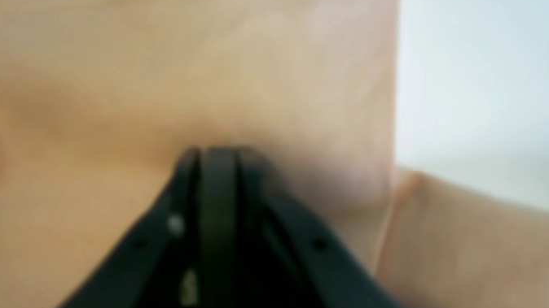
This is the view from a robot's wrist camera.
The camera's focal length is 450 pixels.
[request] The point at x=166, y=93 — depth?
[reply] Maybe 13.1 centimeters.
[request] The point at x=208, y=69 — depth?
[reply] Maybe 13.1 centimeters.
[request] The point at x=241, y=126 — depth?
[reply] Maybe 12.9 centimeters.
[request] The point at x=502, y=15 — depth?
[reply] Maybe 12.8 centimeters.
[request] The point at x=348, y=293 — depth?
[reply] Maybe 7.1 centimeters.
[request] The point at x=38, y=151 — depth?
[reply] Maybe 13.5 centimeters.
